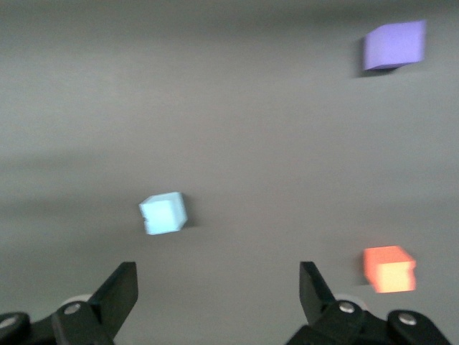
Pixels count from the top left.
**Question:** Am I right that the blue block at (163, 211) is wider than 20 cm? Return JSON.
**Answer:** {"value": false}

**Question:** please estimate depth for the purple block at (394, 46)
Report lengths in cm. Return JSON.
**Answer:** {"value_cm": 43}

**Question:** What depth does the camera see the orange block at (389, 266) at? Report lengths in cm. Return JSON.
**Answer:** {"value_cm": 52}

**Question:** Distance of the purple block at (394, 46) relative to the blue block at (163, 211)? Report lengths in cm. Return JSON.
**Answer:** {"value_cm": 48}

